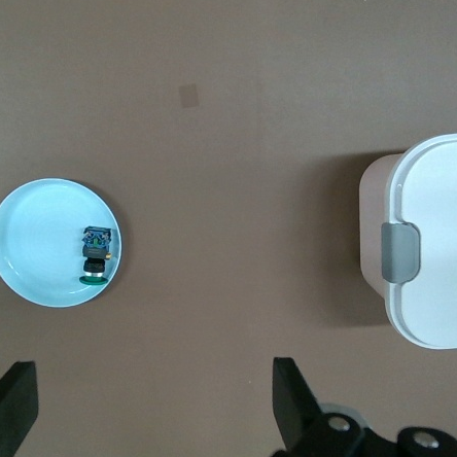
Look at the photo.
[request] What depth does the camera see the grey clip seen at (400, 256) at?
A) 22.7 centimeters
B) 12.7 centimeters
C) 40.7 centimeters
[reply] C)
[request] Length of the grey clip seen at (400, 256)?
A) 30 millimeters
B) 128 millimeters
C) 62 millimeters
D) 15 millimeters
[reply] C)
